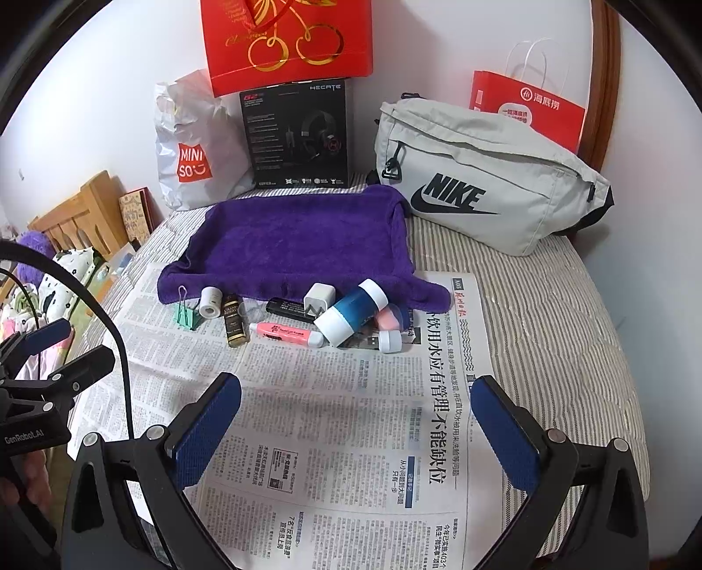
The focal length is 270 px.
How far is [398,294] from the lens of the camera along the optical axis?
1.011 feet

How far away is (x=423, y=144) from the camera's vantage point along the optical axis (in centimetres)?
37.1

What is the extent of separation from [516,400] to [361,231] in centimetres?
32.2

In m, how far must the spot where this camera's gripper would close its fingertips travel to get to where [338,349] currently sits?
0.159

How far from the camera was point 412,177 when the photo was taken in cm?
39.9

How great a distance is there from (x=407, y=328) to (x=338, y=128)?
38.8 centimetres

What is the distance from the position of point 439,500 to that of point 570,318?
0.306 meters

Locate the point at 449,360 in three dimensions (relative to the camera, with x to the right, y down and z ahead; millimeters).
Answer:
(99, 66, 271)

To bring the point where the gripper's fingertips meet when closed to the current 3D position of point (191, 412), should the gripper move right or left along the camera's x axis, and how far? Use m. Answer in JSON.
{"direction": "left", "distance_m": 0.056}

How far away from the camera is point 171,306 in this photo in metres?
0.331

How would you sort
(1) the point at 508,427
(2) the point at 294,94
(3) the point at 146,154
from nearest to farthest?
(1) the point at 508,427, (2) the point at 294,94, (3) the point at 146,154

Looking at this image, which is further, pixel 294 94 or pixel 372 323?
pixel 294 94

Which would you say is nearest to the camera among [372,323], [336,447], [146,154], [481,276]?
[336,447]

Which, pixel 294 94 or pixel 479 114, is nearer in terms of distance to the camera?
pixel 479 114

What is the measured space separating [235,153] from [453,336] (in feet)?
1.730

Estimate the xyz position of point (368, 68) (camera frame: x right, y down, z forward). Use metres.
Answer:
(0.020, -0.395, 0.338)

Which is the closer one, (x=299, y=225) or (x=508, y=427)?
(x=508, y=427)

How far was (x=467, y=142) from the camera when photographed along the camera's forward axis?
339 millimetres

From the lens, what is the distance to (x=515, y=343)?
281 millimetres

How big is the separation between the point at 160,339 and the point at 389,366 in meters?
0.300

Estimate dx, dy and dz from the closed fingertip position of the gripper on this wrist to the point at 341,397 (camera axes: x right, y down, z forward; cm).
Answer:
(-1.6, 5.7, 11.4)

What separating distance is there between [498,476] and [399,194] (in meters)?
0.414

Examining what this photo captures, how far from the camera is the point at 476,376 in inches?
9.99

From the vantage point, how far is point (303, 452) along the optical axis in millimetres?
209

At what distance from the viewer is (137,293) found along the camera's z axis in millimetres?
344

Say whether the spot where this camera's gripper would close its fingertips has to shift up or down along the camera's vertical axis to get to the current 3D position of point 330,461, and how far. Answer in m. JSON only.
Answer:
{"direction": "down", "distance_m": 0.106}

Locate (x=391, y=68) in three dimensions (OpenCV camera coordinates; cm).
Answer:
(7.0, -46.5, 39.6)
